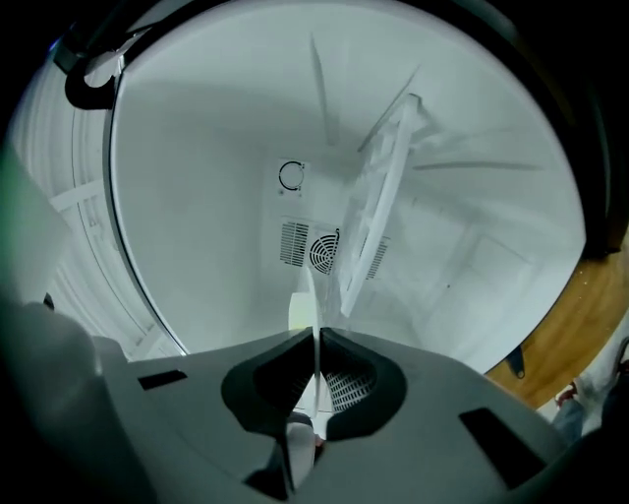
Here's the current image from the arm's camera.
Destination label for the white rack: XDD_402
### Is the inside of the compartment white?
Yes, the inside of the compartment is white.

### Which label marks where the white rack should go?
The white rack should go to the place labelled XDD_402.

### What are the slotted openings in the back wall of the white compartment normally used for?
Letting air flow through

### Checking: how far is the back wall vent at pixel (314, 245) from my camera right now? (Unit: centimetres) Format: JSON
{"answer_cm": 30.1}

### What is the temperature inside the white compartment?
Can't tell from the photo

### I want the one farther from the camera, the surface at (326, 157) or the surface at (324, 268). Format: JSON
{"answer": "surface at (324, 268)"}

